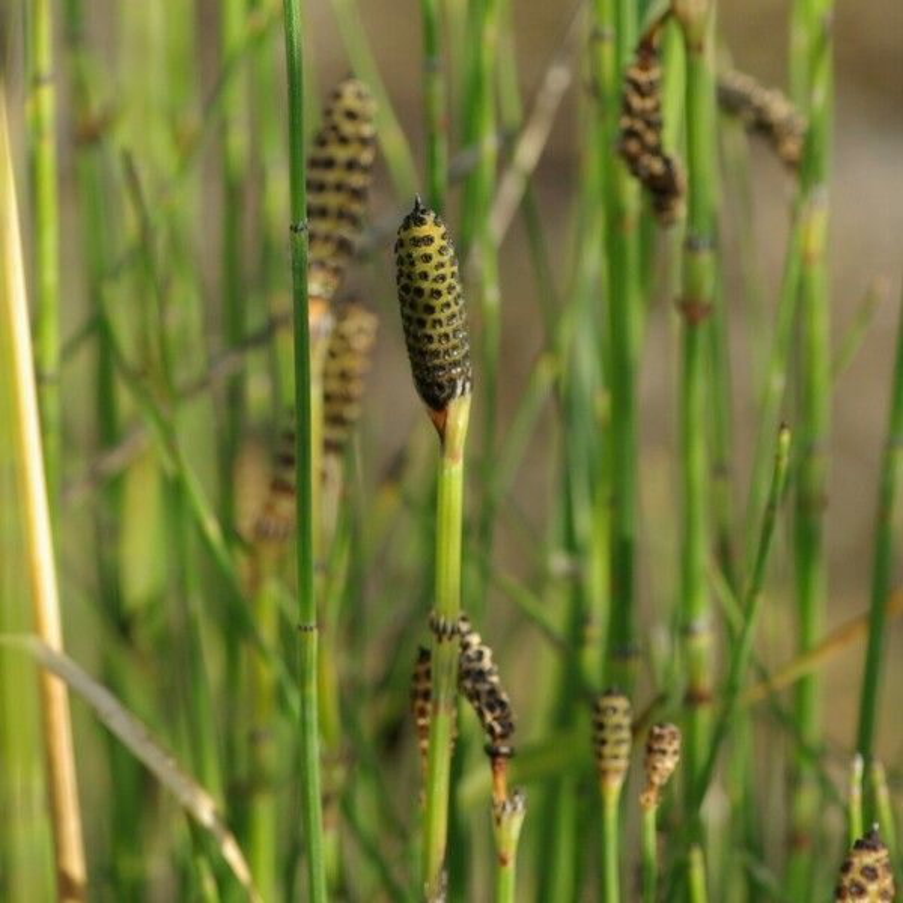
Could you tell me how long the dried cone at pixel (337,187) is in the real world? No need to be exact. Say it as you would aloud.
two centimetres
Estimate the actual length of the brown dried cone at pixel (434,309). No need to be exact. Say it as you would aloud.
two centimetres
Which one is more in the foreground, the dried cone at pixel (337,187) or the horsetail plant at pixel (449,420)?
the horsetail plant
